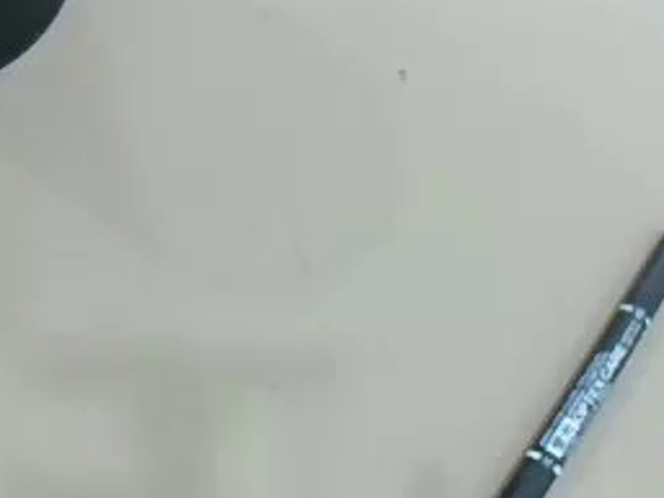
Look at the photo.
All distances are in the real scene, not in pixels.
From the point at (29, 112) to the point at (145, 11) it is four centimetres.
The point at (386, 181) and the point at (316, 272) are three centimetres apart.
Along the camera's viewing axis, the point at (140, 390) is twenty-four centimetres out.
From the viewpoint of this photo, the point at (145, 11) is twenty-six centimetres away.
